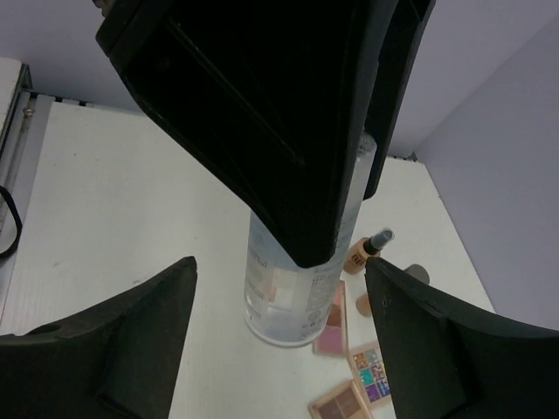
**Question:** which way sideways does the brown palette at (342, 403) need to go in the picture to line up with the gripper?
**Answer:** left

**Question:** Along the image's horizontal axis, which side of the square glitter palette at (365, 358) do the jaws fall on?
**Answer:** left

